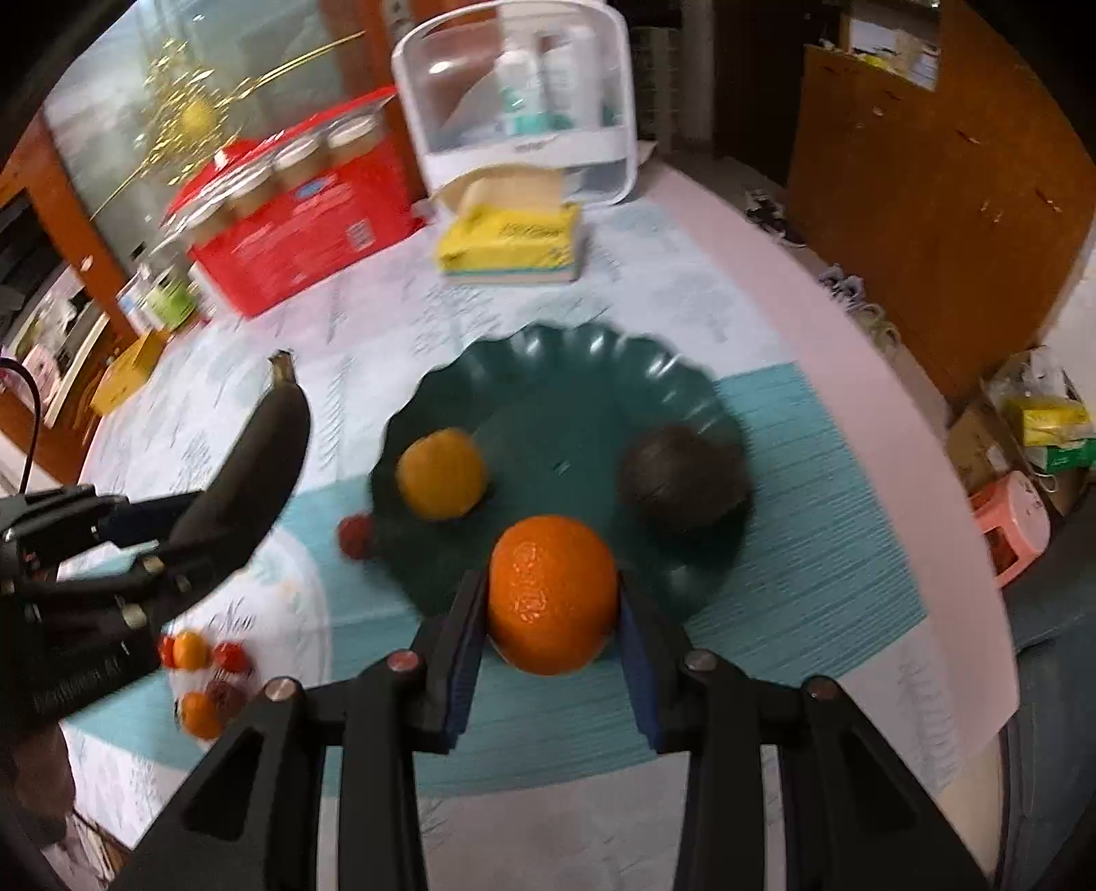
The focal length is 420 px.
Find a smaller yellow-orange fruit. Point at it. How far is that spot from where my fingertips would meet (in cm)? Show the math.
Where the fingertips would meet: at (553, 587), depth ≈ 12.9 cm
Smaller yellow-orange fruit: at (441, 474), depth ≈ 22.7 cm
Forward = object depth - fingertip depth = 22.7 - 12.9 = 9.8 cm
Right of the fingertips ≈ -6.1 cm
Down from the fingertips ≈ -3.5 cm
Distance = √(forward² + right² + down²) = √(9.8² + (-6.1)² + (-3.5)²) = 12.1 cm
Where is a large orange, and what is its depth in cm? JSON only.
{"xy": [553, 593], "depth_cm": 9.9}
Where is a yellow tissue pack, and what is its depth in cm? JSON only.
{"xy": [514, 240], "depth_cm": 34.0}
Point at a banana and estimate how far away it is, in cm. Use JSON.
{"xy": [257, 467], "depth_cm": 12.6}
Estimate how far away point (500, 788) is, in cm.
18.1
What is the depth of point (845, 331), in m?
0.313
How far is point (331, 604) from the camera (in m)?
0.245
